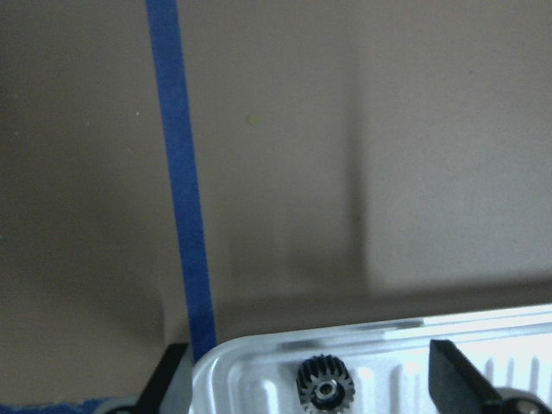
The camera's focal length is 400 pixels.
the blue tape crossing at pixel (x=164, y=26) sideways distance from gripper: Left 4.9 centimeters.
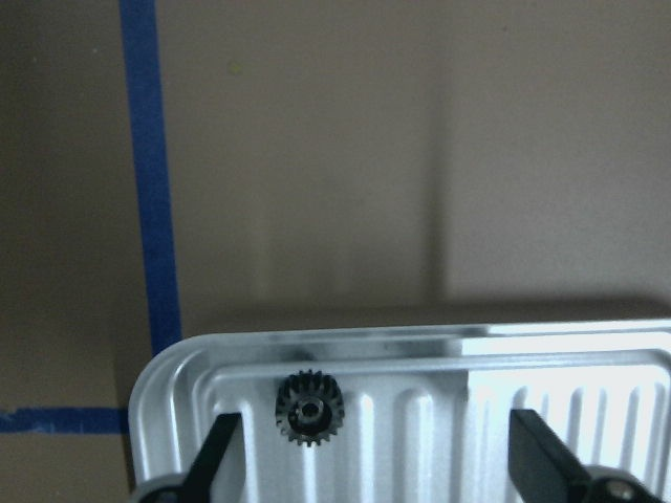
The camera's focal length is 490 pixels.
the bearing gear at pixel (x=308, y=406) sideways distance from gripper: Left 2.1 centimeters.
